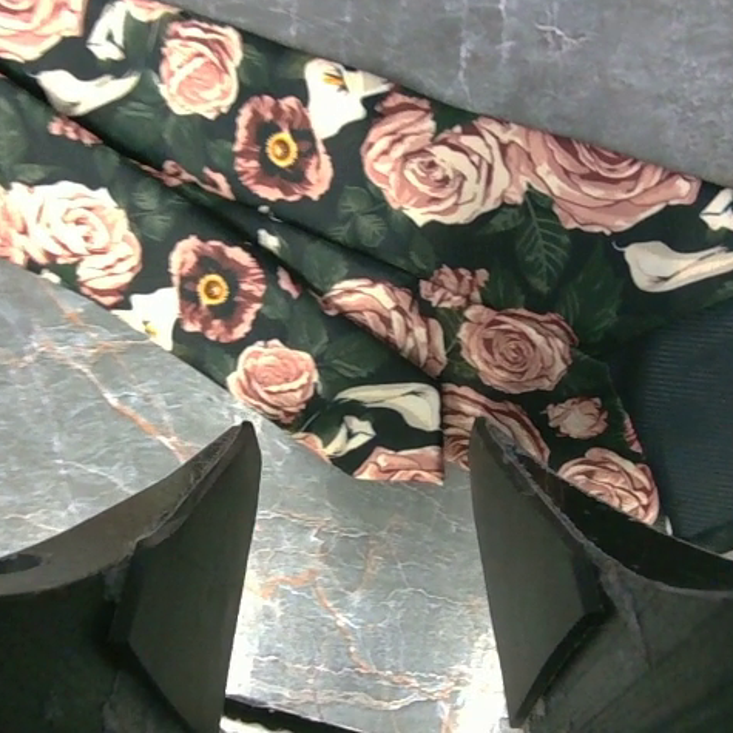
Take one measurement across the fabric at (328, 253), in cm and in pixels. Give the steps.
True size ≈ 7.6 cm
Endpoints: (274, 419), (385, 82)
Apparent size = sqrt((385 - 274)^2 + (419 - 82)^2) = 355 px
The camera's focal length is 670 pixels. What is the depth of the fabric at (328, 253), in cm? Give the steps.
Depth = focal length * true size / apparent size = 670 * 7.6 / 355 = 14.3 cm
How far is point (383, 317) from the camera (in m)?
0.144
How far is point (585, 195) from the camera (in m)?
0.130
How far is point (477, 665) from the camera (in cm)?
17.4
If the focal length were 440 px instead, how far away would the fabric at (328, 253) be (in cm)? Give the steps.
Depth = focal length * true size / apparent size = 440 * 7.6 / 355 = 9.4 cm
